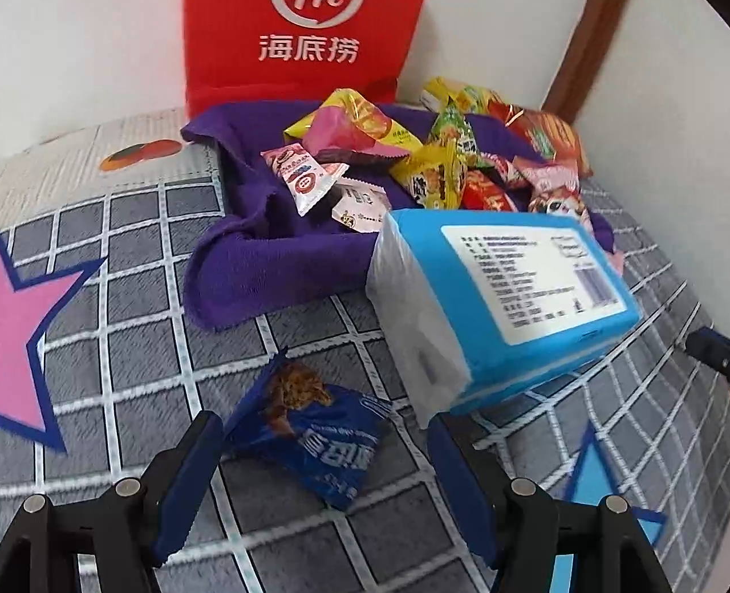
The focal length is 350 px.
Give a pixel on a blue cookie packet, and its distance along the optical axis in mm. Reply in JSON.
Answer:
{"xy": [317, 432], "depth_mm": 128}

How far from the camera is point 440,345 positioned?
0.430ft

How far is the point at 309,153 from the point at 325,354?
13.6cm

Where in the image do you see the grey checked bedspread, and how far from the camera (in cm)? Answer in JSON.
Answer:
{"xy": [115, 375], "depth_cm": 13.3}

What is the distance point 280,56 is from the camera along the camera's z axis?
0.264 metres

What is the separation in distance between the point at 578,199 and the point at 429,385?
0.240 metres

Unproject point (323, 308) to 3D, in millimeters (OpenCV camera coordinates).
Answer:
(-22, 6, 184)

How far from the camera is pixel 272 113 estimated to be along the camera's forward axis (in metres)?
0.280

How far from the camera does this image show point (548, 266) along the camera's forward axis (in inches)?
6.37

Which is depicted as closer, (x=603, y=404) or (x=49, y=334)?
(x=49, y=334)

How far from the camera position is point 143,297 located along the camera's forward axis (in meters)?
0.162

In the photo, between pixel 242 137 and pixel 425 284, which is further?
pixel 242 137

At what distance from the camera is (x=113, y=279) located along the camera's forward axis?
0.164 m

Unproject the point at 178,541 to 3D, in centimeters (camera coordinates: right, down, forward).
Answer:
(-4.2, 5.6, 5.7)

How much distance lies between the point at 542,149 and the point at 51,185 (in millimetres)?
543

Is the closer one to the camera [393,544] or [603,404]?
[393,544]

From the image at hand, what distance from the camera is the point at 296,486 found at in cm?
12.4

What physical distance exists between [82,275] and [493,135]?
0.420 meters

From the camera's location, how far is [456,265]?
142 mm
